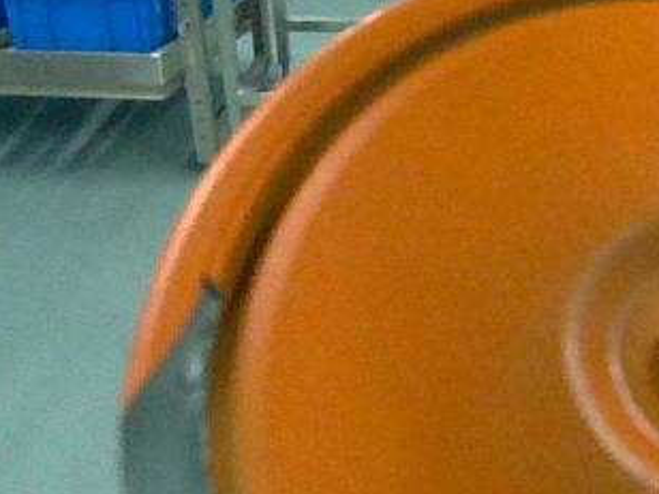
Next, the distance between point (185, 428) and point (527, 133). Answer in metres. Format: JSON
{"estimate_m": 0.043}

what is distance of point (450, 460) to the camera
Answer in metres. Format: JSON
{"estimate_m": 0.077}

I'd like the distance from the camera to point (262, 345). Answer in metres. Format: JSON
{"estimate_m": 0.082}

